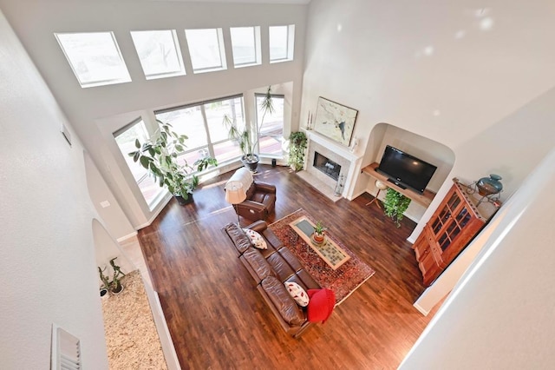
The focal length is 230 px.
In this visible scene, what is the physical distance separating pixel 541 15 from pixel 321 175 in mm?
5133

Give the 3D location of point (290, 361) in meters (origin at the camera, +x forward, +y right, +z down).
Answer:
(3.68, 0.20, 2.86)

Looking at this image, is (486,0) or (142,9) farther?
(142,9)

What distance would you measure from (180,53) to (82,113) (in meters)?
2.17

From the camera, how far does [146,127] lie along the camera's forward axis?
5512mm

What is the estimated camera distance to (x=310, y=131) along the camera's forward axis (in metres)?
6.86

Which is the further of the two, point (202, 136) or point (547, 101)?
point (202, 136)

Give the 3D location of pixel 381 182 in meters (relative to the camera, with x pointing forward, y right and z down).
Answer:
(5.93, 2.73, -0.06)

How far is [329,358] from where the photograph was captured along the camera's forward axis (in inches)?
147

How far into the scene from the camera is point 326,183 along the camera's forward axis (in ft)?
23.5

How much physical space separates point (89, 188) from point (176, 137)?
86.3 inches

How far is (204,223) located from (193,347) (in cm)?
276

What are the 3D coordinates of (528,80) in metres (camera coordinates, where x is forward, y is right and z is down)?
(3.16, 3.49, -1.45)

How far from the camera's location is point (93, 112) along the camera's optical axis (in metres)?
4.18

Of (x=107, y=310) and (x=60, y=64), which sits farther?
(x=60, y=64)

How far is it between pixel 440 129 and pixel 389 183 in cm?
178

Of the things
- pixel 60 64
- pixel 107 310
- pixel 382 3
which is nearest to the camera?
pixel 107 310

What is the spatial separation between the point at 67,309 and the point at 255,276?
2.97 meters

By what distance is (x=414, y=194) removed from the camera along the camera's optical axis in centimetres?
532

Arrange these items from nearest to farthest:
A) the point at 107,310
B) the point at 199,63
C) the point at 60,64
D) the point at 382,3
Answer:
the point at 107,310, the point at 60,64, the point at 382,3, the point at 199,63

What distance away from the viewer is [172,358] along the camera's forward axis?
3.32 meters

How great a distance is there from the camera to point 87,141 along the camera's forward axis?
431 cm

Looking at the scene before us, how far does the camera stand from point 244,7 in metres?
4.92
